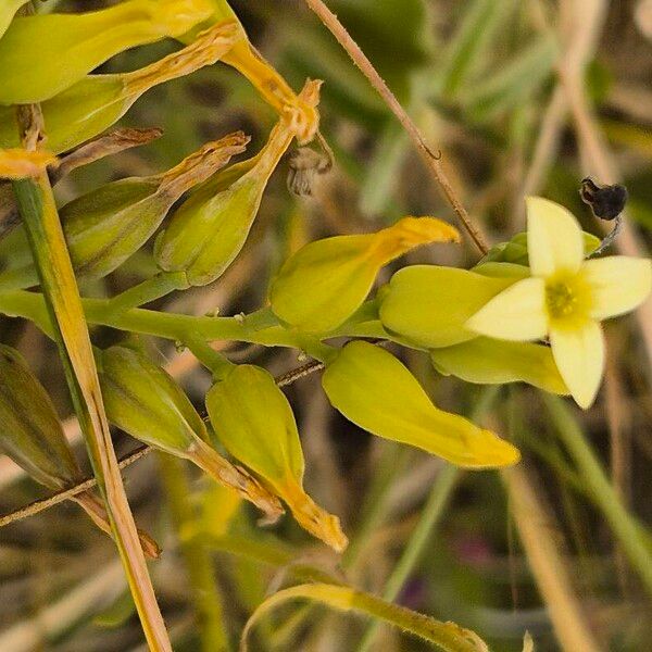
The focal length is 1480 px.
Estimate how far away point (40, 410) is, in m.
0.100
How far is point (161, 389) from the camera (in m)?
0.096
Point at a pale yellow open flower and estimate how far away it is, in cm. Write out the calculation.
Position in the image: (565, 297)
Endpoints: (559, 205), (580, 405)
Size in pixels = √((580 - 559)² + (405 - 205)²) = 201 px
Physical size ≈ 1.2 cm
Depth = focal length × physical size / size in pixels = 1480 × 1.2 / 201 = 8.8 cm
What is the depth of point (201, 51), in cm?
8.9
